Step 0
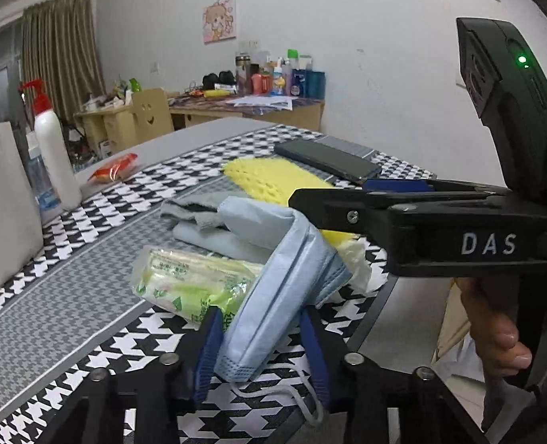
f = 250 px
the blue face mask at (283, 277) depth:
10 cm.
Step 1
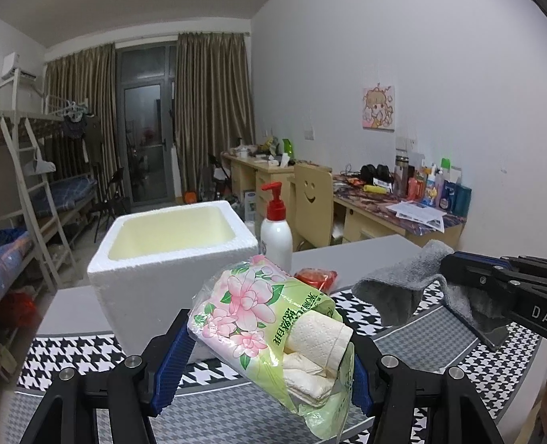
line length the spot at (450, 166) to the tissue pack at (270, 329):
137 cm.
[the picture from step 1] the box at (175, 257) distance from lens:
22 cm.
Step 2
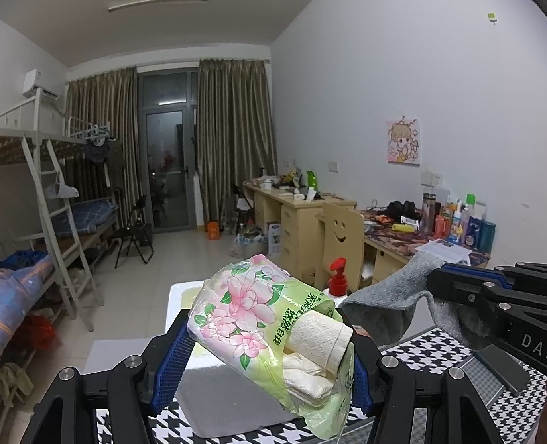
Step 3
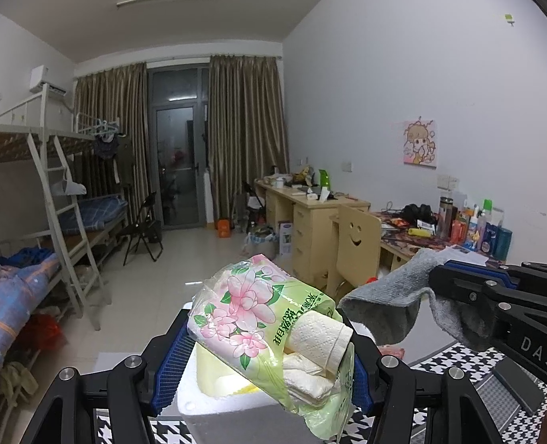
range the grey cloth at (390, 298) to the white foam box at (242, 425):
16 cm.
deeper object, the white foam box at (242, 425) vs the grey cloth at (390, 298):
The white foam box.
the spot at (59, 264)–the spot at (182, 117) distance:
288 cm.
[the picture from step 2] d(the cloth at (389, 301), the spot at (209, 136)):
372 cm.
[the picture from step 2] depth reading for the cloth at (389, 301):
14 cm.
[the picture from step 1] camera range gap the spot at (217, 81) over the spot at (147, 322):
303 cm.
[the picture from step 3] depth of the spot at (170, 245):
302 cm.
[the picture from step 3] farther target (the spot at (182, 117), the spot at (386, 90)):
The spot at (182, 117).
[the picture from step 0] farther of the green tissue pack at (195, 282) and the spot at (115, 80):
The spot at (115, 80).
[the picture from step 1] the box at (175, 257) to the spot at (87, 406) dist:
17 cm.
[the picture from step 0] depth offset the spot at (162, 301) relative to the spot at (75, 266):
-6 cm.
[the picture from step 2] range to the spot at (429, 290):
13 cm.
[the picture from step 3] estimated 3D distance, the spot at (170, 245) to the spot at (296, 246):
177 cm.
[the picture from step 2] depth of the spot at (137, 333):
139 cm.
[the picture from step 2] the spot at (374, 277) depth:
107 cm.
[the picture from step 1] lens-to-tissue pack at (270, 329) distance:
9 cm.
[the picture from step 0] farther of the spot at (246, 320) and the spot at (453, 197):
The spot at (246, 320).
